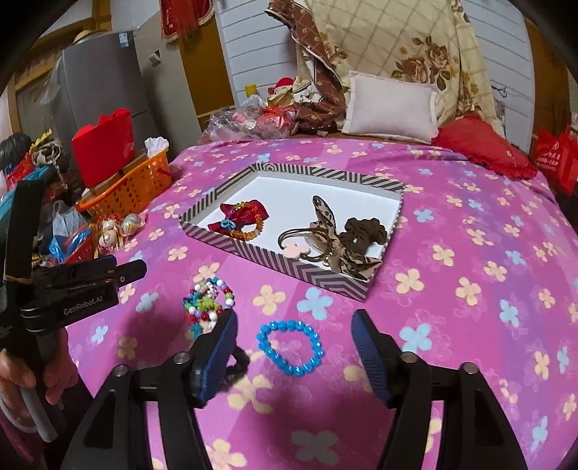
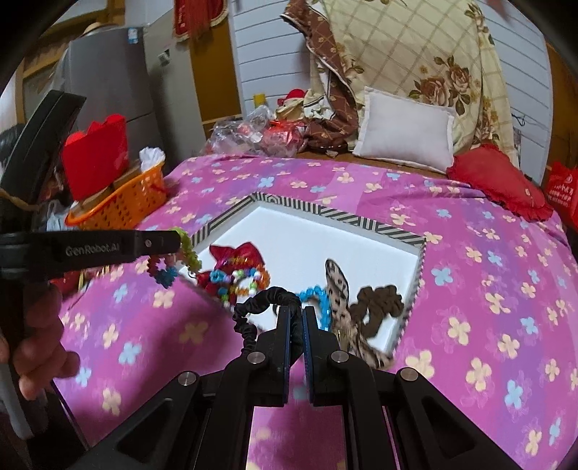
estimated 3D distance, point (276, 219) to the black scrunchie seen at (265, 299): 0.281 m.
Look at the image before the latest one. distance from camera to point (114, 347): 0.221 m.
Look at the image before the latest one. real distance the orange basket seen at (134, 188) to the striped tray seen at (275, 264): 0.504 m.
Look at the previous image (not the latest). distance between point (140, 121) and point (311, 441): 1.615 m.
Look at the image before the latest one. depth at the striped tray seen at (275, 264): 0.268 m.
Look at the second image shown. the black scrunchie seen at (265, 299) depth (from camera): 0.148 m.
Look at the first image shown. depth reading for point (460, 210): 0.314 m.
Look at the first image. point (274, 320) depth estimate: 0.232 m.
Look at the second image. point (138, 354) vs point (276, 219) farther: Point (276, 219).
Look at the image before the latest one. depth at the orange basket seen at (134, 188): 0.481 m.
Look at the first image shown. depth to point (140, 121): 0.966 m.
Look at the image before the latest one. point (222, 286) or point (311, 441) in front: Point (311, 441).
